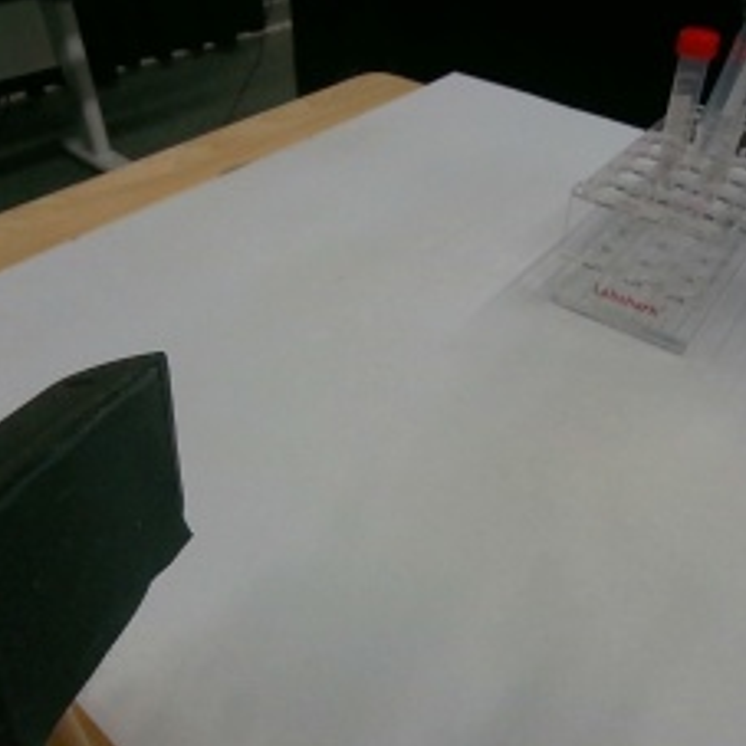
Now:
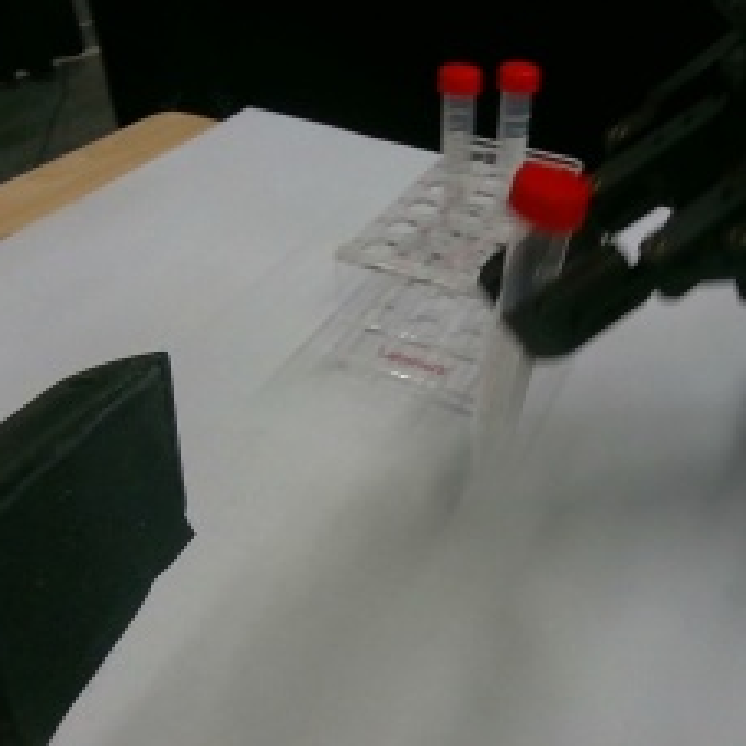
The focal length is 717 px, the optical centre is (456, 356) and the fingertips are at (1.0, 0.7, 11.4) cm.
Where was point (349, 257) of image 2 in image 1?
[582, 194]
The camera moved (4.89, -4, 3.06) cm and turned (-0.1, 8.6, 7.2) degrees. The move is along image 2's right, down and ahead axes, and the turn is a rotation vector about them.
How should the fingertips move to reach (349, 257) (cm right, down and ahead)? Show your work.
Same point in image 1: (582, 194)
Lens distortion: small
Without the rotation = (582, 194) rotated by (0.1, -8.6, -7.2) degrees = (452, 187)
Parallax in x = 452 - 349 = 103 px
Pixels from centre = 452 - 456 = -4 px
Depth = (focal length * move right - pixels from centre * move ahead) / parallax = (717 * 4.89 - (-4) * 3.06) / 103 = (3506.13 - (-12.24)) / 103 = 3518.37 / 103 = 34.2 cm
Right of the camera = (x - centre x) * depth / focal length = (349 - 456) * 34.2 / 717 = -5.1 cm
Down from the camera = (y - centre y) * depth / focal length = (257 - 356) * 34.2 / 717 = -4.7 cm
From the fingertips = (right, down, depth) - fingertips = (-5.1, -4.7, 34.2) - (1.0, 0.7, 11.4) = (-6.1, -5.4, 22.8) cm
If I closed now, would that point be between the fingertips? no
